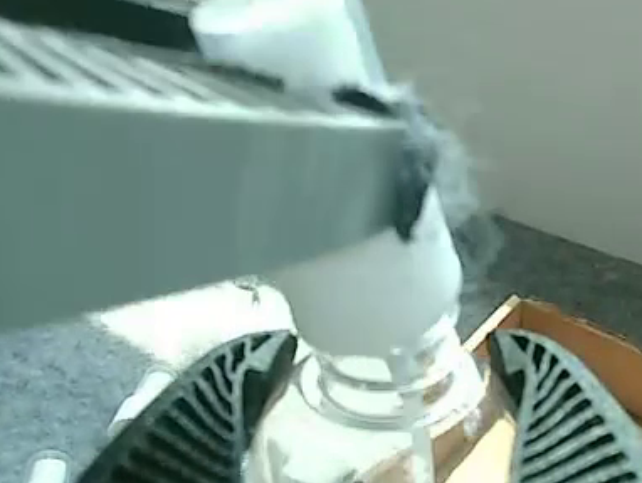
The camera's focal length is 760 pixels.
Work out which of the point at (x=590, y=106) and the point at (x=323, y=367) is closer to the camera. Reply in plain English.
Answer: Between the point at (x=590, y=106) and the point at (x=323, y=367), the lens is nearest to the point at (x=323, y=367).
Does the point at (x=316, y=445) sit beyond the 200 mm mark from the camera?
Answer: nope
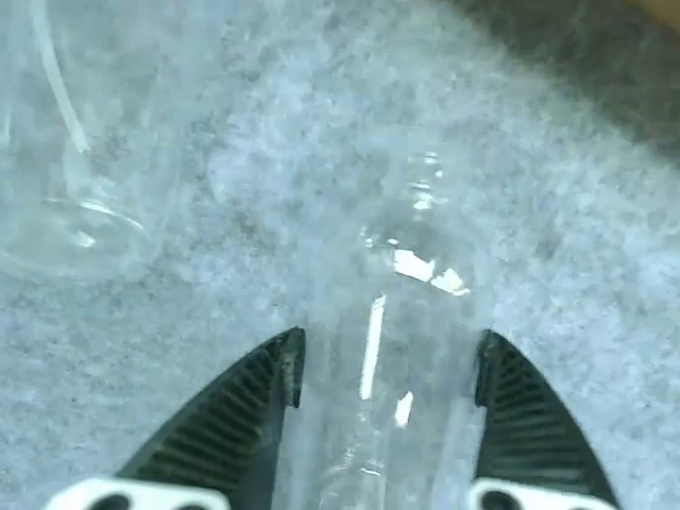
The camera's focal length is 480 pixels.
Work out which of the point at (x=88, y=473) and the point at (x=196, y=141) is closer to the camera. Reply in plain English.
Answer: Between the point at (x=88, y=473) and the point at (x=196, y=141), the lens is nearest to the point at (x=196, y=141).
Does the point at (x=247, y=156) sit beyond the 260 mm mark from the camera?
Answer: nope
